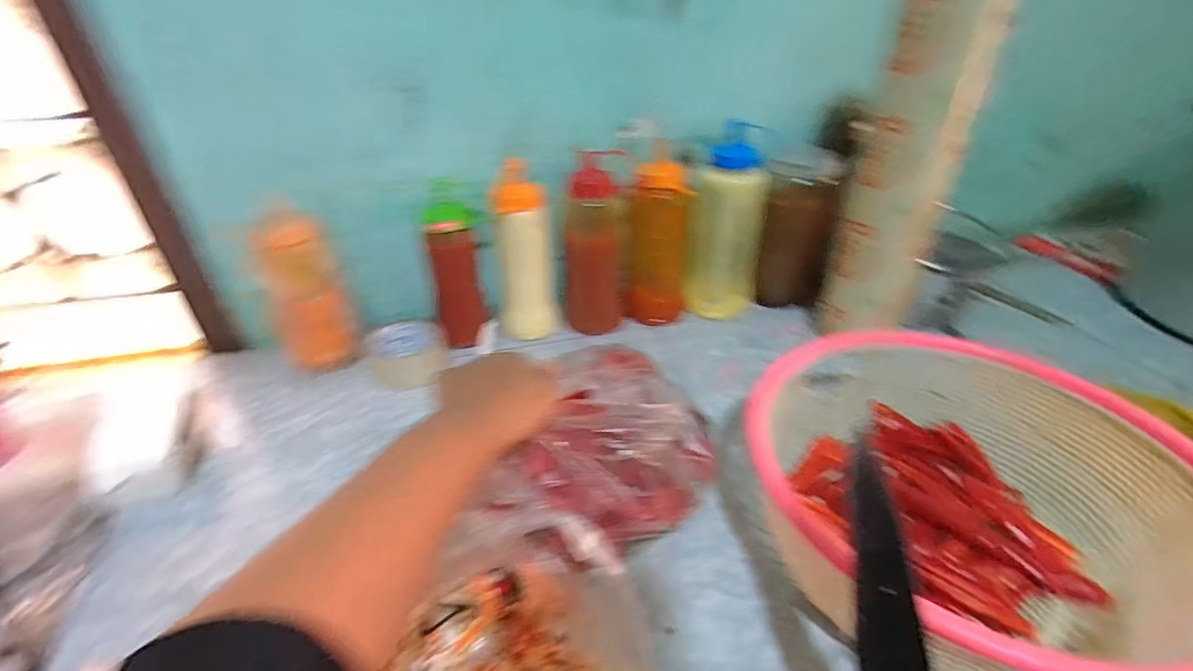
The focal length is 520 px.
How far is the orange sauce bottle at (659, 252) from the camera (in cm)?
68.1
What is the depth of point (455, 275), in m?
0.601
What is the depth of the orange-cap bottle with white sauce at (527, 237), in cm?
64.0
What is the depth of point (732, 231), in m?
0.640
